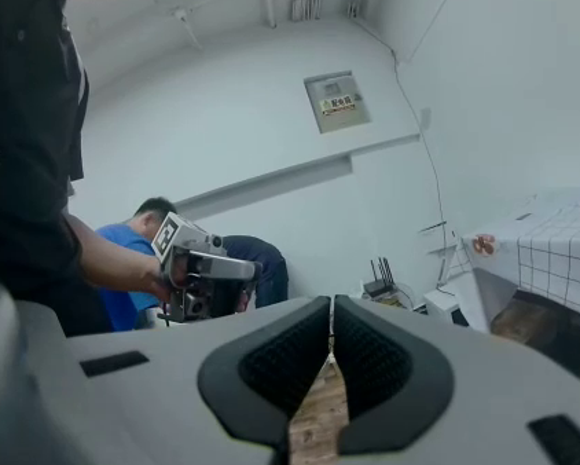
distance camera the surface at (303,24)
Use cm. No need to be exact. 153 centimeters, roughly.
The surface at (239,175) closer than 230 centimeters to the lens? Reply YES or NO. YES.
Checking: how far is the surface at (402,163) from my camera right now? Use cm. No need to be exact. About 156 centimeters from the camera.
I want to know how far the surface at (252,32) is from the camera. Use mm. It's about 1588 millimeters away.
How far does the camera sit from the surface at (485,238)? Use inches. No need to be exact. Its depth is about 24 inches.
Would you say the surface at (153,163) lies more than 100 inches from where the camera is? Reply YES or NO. NO.
